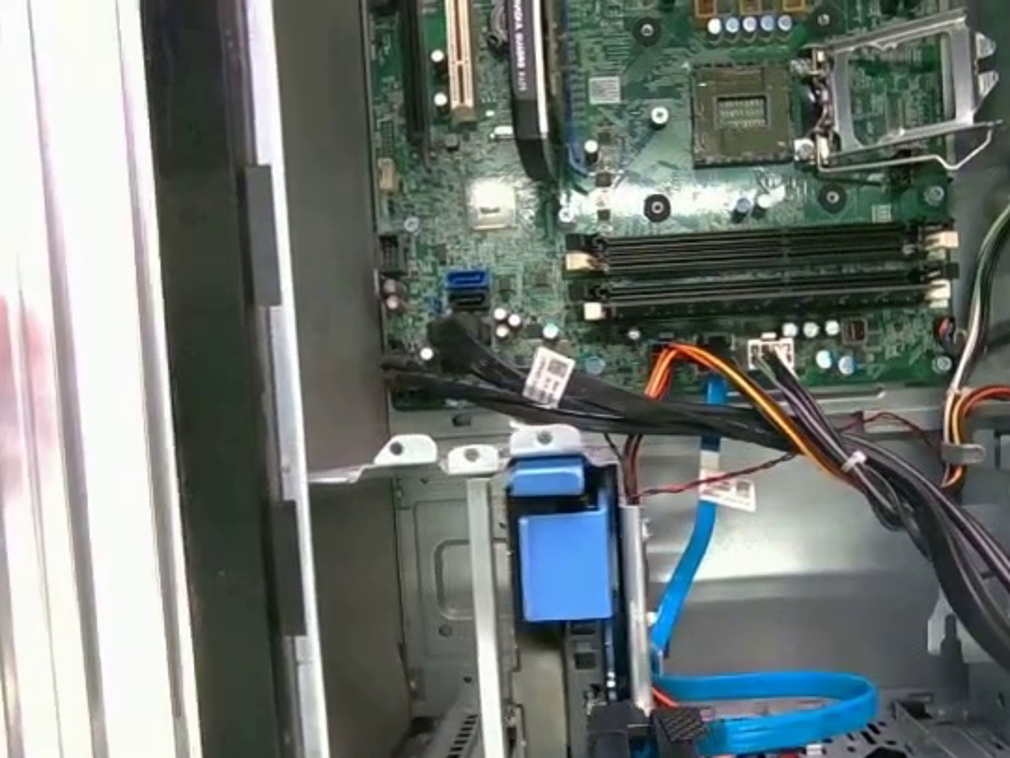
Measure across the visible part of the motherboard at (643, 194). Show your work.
Real size: about 24.5 cm
Endpoints: (376, 194), (949, 194)
Size in pixels = 949 - 376 = 573 px
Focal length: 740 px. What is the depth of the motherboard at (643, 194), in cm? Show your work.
Distance from the camera = focal length * real size / size in pixels = 740 * 24.5 / 573 = 31.6 cm
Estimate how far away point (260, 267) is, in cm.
16.8
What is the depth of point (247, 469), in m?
0.164
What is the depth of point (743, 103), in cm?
31.4
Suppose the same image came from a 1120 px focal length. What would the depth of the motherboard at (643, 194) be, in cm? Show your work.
Distance from the camera = focal length * real size / size in pixels = 1120 * 24.5 / 573 = 47.9 cm
